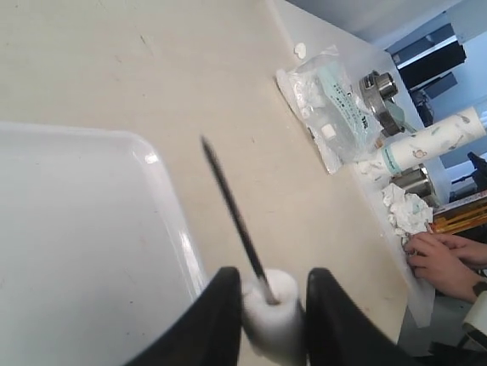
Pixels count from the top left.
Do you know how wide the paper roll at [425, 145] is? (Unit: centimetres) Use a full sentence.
The paper roll at [425, 145] measures 6.2 cm across.
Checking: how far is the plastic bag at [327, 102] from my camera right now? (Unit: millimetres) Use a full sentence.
From the lens, the plastic bag at [327, 102] is about 785 mm away.
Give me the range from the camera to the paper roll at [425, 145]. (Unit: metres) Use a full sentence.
Along the camera's viewing axis, the paper roll at [425, 145] is 0.861 m out.
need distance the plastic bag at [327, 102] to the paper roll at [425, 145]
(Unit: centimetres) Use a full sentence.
The vector from the plastic bag at [327, 102] to the paper roll at [425, 145] has a length of 23.5 cm.
